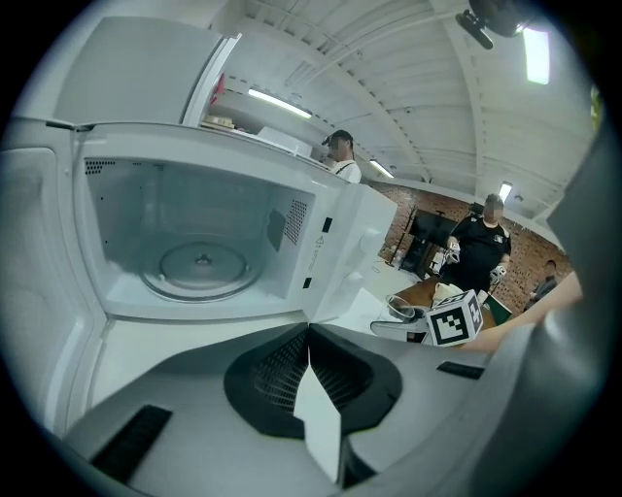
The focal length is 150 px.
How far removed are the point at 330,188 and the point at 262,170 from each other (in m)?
0.09

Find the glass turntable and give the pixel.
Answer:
(199, 267)

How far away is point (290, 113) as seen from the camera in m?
2.63

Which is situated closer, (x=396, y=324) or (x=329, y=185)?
(x=329, y=185)

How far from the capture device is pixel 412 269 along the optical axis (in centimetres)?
356.0

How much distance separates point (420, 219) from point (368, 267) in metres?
4.03

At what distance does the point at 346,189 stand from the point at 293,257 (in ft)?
0.43

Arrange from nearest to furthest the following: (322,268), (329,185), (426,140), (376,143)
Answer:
1. (329,185)
2. (322,268)
3. (426,140)
4. (376,143)

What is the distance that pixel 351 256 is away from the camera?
0.736 ft

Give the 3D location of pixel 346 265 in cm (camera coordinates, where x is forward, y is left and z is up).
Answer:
(22.9, -5.5, -2.8)

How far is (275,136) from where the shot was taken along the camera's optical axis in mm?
3195

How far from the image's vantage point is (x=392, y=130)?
2132 millimetres

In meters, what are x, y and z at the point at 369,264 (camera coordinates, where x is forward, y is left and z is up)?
(0.258, -0.106, -0.030)

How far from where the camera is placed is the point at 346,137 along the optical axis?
1.11 m

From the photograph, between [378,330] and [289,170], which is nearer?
[289,170]

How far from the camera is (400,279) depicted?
2953mm

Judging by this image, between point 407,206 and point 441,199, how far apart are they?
3.511 ft

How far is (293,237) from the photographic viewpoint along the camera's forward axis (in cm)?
23.7
